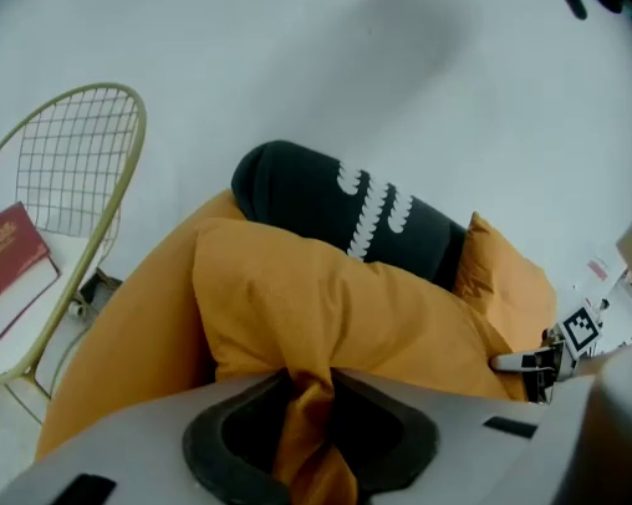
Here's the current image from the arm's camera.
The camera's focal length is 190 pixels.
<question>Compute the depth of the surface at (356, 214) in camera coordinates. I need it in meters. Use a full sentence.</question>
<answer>The depth of the surface at (356, 214) is 0.376 m.</answer>
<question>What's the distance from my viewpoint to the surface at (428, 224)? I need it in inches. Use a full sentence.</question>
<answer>Seen from the camera, the surface at (428, 224) lies at a depth of 16.6 in.</answer>
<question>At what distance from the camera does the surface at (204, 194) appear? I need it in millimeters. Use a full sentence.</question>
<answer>The distance from the camera to the surface at (204, 194) is 395 mm.</answer>
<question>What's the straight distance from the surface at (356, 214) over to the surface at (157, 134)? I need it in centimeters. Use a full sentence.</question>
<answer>Measured in 3D, the distance from the surface at (356, 214) to the surface at (157, 134) is 46.2 cm.</answer>
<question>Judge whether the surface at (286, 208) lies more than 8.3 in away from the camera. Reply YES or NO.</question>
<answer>YES</answer>
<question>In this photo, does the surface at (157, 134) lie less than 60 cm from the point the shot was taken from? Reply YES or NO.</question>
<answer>YES</answer>
